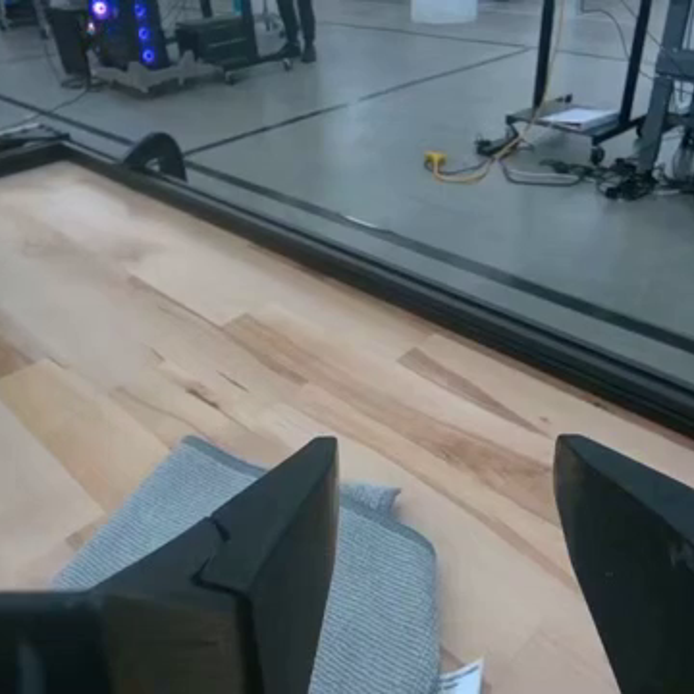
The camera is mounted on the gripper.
To aim at the grey cloth located at (382, 594), where should the TCP go, across and up or down, in centimeters? -> left: 1.3; down: 11.8
How far is the grey cloth located at (382, 594) beyond where the jaws currently end, along the gripper axis, in centimeters? Leave out the unit. -> 9.7
